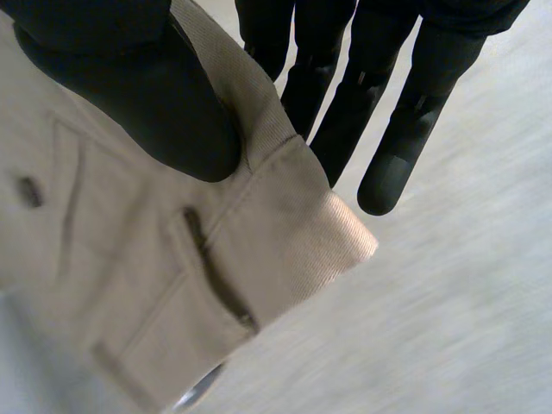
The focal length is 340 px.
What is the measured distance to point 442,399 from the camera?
0.490 metres

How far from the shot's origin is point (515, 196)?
54.8 centimetres

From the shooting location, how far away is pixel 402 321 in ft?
1.679

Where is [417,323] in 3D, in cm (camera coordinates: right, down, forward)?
(21.8, 18.0, 51.1)

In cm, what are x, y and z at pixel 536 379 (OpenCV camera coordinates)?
(38.6, 25.7, 49.3)

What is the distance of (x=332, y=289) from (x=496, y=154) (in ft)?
1.164

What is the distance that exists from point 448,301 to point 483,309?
53 millimetres

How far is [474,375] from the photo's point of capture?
0.496 metres

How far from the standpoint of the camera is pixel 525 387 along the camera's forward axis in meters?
0.491

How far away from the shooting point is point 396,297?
519 mm

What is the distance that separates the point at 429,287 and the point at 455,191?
163 millimetres

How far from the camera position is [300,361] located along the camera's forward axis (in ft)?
1.647

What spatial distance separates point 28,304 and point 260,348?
0.362m

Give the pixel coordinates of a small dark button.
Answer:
(30,192)

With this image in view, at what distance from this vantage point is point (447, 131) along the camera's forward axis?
57.0 cm
